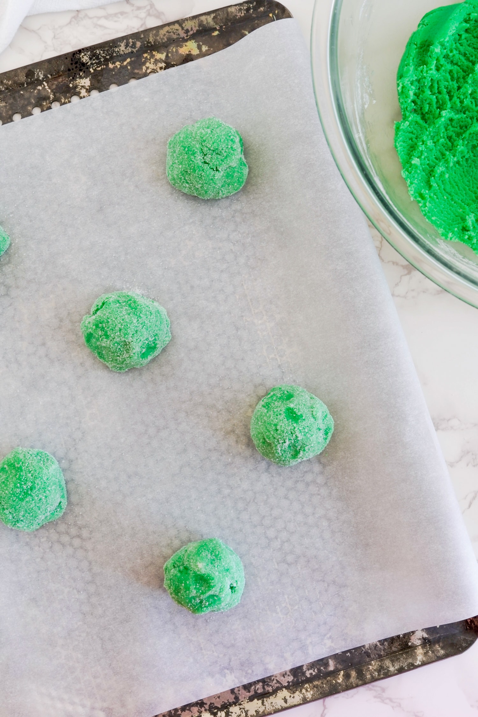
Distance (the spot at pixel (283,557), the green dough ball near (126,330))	13.3 centimeters.
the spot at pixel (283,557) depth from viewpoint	39.7 centimeters.
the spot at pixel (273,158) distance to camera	39.8 centimeters.
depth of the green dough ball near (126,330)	37.4 centimeters.
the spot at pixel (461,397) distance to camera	40.8 centimeters.
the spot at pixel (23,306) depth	40.2 centimeters.
